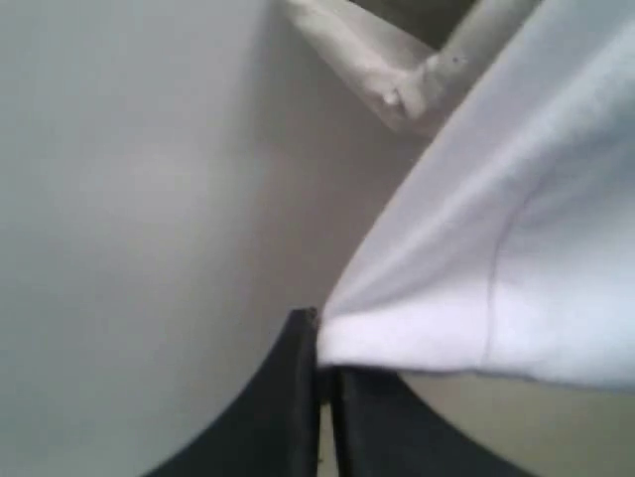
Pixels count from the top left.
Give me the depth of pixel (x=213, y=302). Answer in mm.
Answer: 674 millimetres
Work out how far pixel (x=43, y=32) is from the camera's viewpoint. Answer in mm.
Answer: 399 millimetres
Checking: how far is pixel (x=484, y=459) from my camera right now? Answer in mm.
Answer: 60 millimetres
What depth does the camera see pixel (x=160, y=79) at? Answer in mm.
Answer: 460 millimetres
